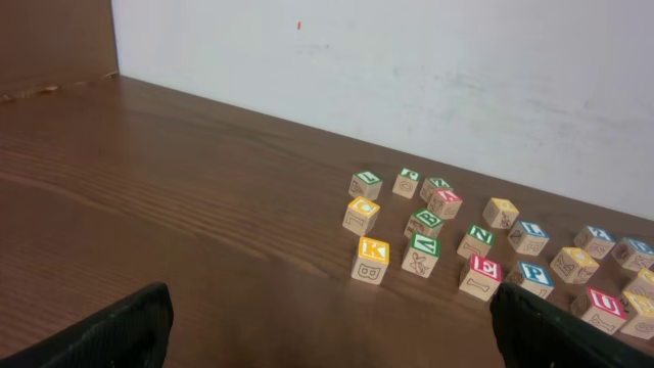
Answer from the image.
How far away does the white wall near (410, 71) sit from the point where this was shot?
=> ~55.0cm
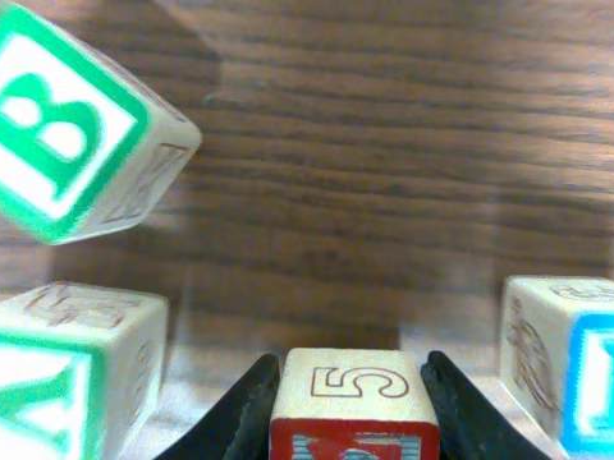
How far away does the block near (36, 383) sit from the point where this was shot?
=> ~7.9cm
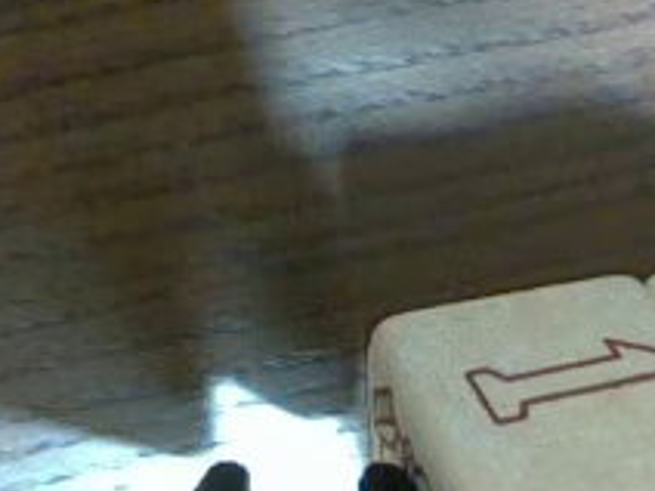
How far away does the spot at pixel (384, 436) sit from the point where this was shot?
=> ~10.0cm
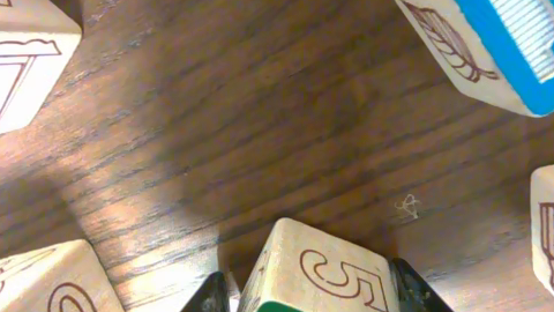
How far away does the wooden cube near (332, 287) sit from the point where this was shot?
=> ~7.4cm
